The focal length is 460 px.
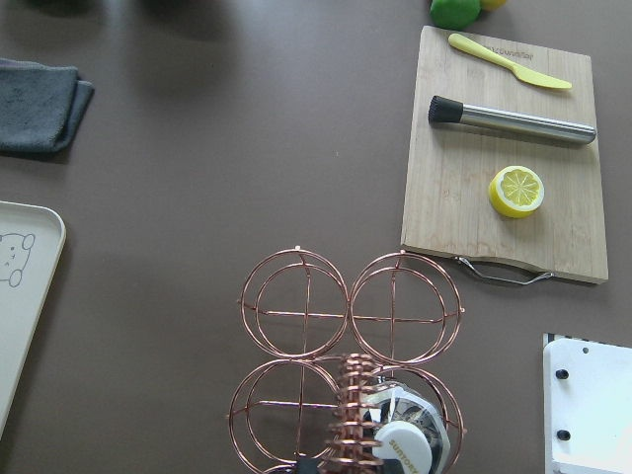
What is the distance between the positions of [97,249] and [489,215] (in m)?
0.444

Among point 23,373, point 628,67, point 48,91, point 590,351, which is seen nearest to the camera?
point 23,373

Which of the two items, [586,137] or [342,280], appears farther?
[586,137]

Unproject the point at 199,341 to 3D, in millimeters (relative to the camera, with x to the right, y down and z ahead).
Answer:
(-121, 106, 478)

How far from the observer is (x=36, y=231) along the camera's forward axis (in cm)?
50.2

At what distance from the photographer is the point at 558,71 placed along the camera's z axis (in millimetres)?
632

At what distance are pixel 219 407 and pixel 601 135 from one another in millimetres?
584

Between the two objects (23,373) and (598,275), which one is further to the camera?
(598,275)

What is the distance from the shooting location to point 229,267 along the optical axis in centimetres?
50.7

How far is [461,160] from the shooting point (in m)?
0.561

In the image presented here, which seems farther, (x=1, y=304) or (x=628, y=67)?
(x=628, y=67)

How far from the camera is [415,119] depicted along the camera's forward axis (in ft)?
1.907

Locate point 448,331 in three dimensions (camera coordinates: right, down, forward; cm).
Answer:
(14.4, 10.0, 50.1)

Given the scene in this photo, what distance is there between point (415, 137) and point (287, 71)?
18.9cm

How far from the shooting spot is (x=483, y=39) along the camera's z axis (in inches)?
25.24

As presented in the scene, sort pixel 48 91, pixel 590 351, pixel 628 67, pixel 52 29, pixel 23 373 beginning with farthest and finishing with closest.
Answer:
pixel 628 67 > pixel 52 29 > pixel 48 91 > pixel 590 351 > pixel 23 373

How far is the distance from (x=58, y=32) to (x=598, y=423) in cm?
78.5

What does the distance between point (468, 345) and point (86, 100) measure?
0.534 meters

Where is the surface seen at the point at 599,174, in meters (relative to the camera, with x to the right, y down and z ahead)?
(0.355, -0.082, 0.574)

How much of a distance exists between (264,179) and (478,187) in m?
0.256

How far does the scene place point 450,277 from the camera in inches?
20.58

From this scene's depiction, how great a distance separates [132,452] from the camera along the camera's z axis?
438 mm

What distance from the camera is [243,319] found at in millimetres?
487
